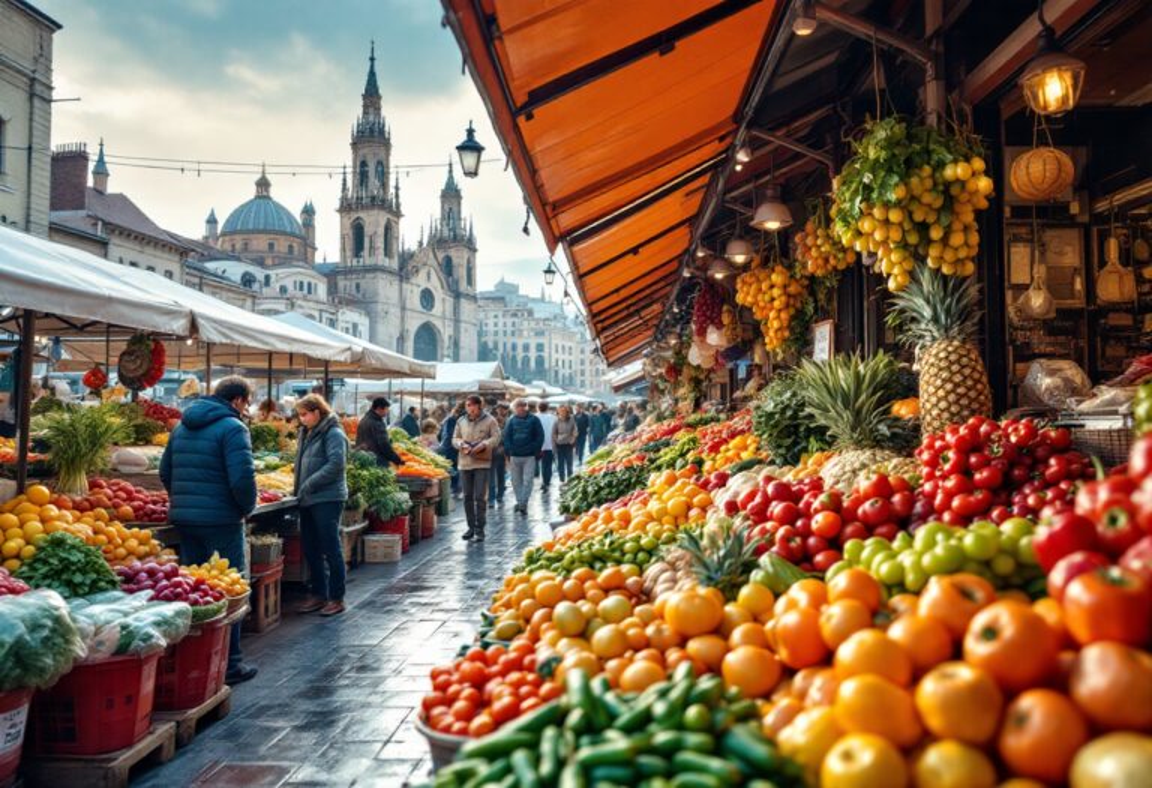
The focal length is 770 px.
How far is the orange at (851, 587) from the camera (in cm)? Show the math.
Edges: (827, 590), (882, 590)
Real size ≈ 15.7 cm
Size in pixels = 882 − 827 = 55 px
Distance from the camera = focal length × real size ÷ size in pixels = 770 × 15.7 ÷ 55 = 219.8 cm
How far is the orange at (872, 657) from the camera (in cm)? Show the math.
Edges: (832, 664), (912, 665)
Real size ≈ 18.4 cm
Size in pixels = √((912 − 832)² + (665 − 664)²) = 80 px
Distance from the camera = focal length × real size ÷ size in pixels = 770 × 18.4 ÷ 80 = 177.1 cm
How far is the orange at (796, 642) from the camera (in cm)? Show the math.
Edges: (791, 609), (805, 668)
Real size ≈ 16.7 cm
Size in pixels = √((805 − 791)² + (668 − 609)²) = 61 px
Distance from the camera = focal length × real size ÷ size in pixels = 770 × 16.7 ÷ 61 = 210.8 cm
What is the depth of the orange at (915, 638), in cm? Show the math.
Edges: (903, 614), (941, 662)
Real size ≈ 14.3 cm
Size in pixels = √((941 − 903)² + (662 − 614)²) = 61 px
Distance from the camera = focal length × real size ÷ size in pixels = 770 × 14.3 ÷ 61 = 180.5 cm
